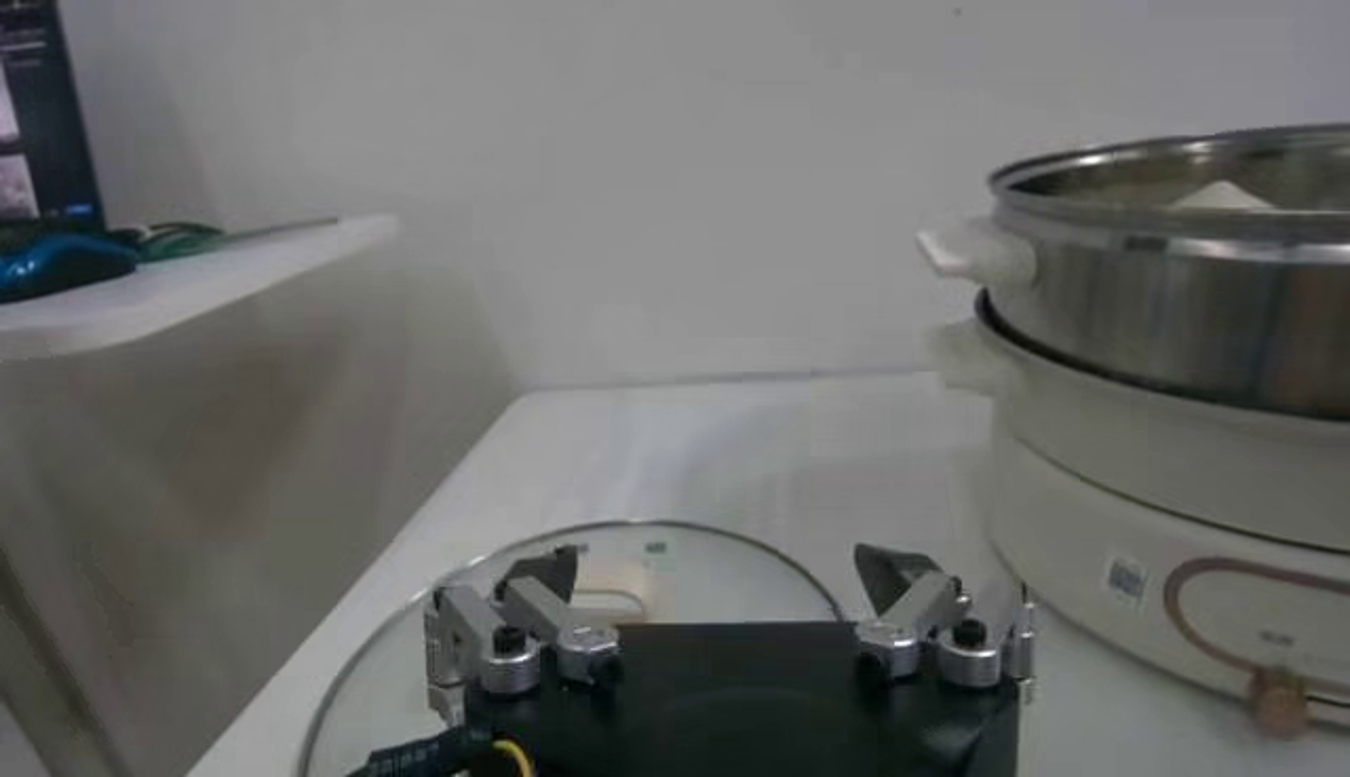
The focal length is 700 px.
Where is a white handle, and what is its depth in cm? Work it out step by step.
Pixel: (977, 252)
Edge pixels: (922, 252), (1034, 252)
Apparent span = 1034 − 922 = 112 px
True span ≈ 5.3 cm
Depth = focal length × true span ÷ apparent span = 700 × 5.3 ÷ 112 = 33.1 cm
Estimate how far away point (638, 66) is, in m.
0.629
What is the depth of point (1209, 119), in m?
0.585
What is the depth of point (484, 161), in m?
0.681
